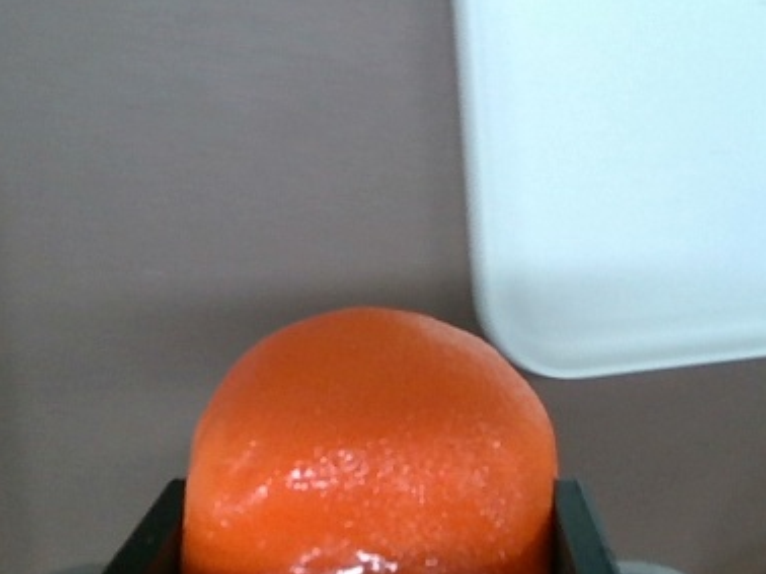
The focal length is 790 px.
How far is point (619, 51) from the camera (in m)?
0.292
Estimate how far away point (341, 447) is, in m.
0.124
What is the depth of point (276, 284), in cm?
28.7
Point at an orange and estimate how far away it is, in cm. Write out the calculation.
Position in the image: (373, 469)
Opposite edges: (187, 500), (550, 500)
Span in pixels = 550 - 187 = 363 px
Real span: about 6.1 cm
Depth = focal length * real span / span in pixels = 790 * 6.1 / 363 = 13.3 cm
